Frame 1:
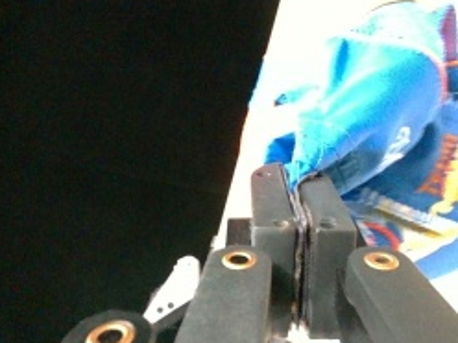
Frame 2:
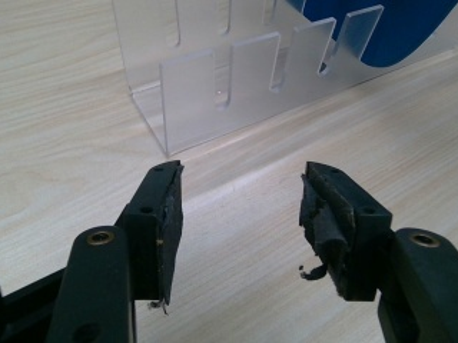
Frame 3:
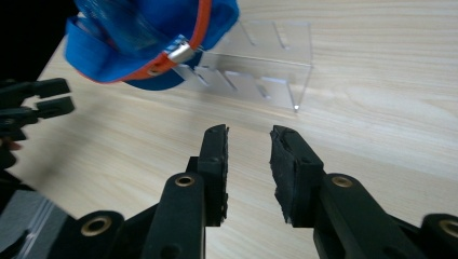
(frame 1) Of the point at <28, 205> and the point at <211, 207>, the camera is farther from the point at <211, 207>.
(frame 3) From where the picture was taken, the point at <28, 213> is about 107 cm away.
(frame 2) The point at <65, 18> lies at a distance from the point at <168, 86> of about 19 cm.
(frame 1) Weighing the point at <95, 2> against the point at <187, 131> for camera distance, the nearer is the point at <95, 2>.
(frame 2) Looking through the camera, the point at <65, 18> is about 27 cm away.
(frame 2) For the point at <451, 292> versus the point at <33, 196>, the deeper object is the point at <33, 196>.
